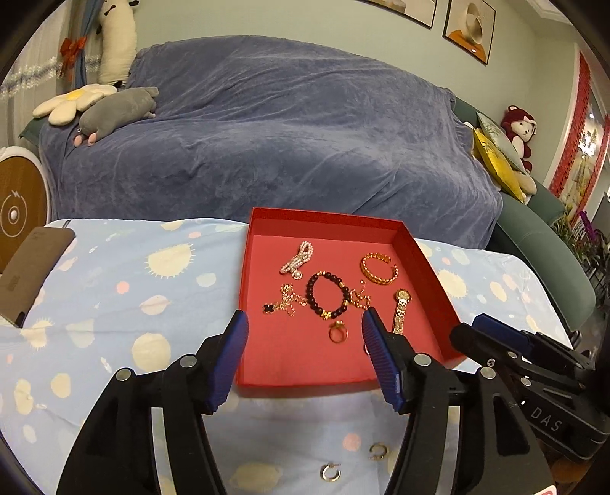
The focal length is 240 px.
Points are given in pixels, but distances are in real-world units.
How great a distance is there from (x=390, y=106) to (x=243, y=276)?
126.6 centimetres

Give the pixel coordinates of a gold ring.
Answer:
[338, 331]

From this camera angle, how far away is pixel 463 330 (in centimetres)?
12.3

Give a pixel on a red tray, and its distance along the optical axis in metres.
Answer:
[431,274], 0.285 metres

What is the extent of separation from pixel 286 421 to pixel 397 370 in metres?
0.149

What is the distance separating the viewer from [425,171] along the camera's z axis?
2.721 feet

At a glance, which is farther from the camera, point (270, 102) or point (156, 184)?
point (270, 102)

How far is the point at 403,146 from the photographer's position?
95.7 cm

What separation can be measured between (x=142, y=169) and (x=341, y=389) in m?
0.853

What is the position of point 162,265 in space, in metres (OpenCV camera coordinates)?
(-0.189, 0.013, 0.272)

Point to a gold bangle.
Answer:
(379,269)

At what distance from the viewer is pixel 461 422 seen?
0.186 feet

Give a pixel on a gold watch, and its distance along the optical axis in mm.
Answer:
[401,310], 285 mm

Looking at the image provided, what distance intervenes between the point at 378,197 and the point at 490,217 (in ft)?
2.200

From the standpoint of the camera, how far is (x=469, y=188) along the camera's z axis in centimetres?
87.1

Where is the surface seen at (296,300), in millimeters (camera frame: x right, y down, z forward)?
(-12, 53, 278)

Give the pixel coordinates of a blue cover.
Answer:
(286,133)

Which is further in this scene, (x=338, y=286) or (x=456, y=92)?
(x=456, y=92)

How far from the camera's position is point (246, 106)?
0.892m

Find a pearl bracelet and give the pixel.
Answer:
(297, 259)

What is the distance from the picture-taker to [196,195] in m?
0.717

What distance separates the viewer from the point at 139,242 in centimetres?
29.0

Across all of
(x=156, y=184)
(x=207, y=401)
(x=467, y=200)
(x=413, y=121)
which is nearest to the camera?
(x=207, y=401)
